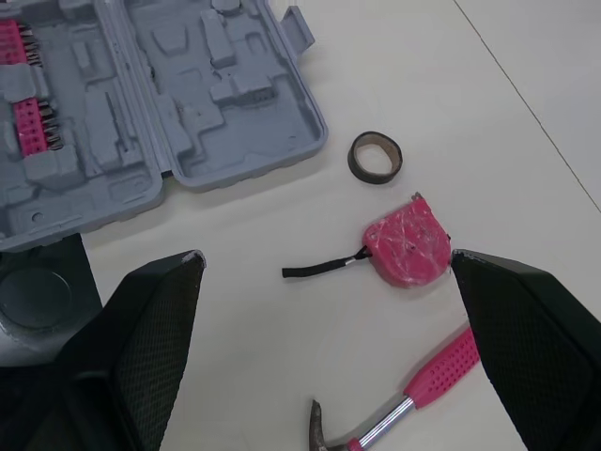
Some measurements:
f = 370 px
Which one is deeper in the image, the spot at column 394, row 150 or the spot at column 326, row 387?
spot at column 394, row 150
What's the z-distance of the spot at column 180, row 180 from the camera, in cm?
24.7
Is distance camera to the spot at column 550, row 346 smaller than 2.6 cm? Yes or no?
no
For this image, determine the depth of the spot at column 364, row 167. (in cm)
28.8
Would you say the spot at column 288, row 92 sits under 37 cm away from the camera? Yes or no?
yes
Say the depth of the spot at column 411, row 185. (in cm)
28.9
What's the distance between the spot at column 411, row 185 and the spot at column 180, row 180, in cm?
17.3
